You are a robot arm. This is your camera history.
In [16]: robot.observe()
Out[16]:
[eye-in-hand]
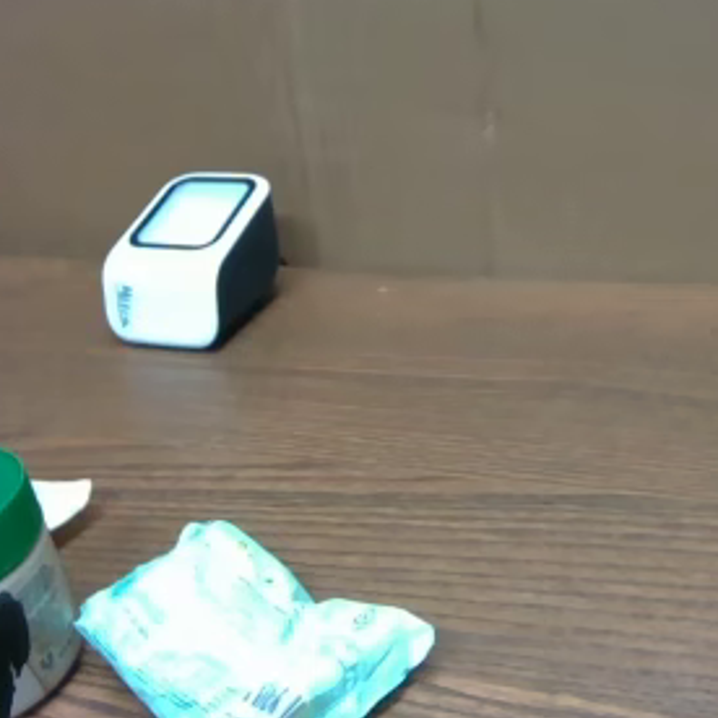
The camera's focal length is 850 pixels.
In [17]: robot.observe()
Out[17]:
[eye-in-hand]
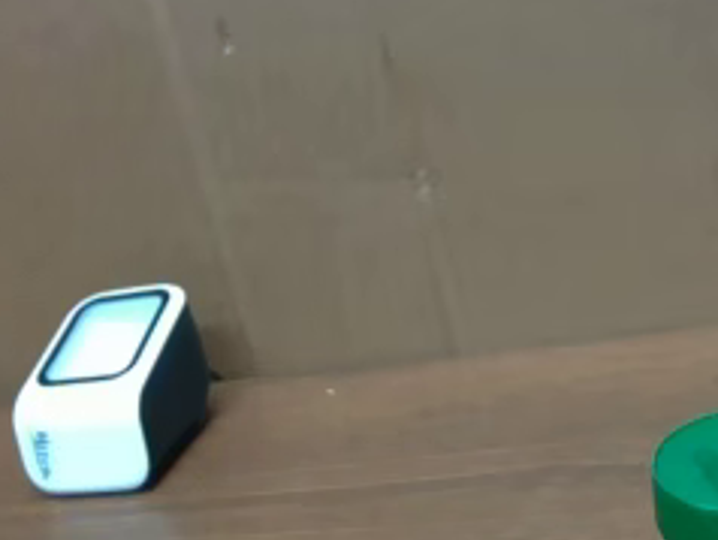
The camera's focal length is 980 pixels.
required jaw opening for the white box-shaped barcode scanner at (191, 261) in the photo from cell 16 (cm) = 12
